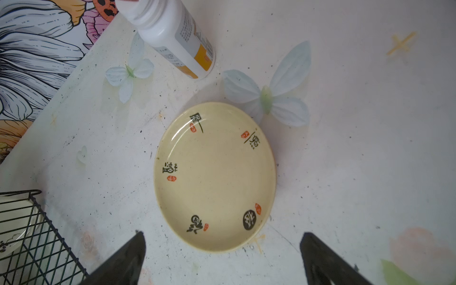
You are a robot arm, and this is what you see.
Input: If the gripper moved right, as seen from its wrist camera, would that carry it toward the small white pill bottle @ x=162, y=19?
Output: no
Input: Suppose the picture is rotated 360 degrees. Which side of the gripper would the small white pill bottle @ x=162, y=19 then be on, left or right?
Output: left
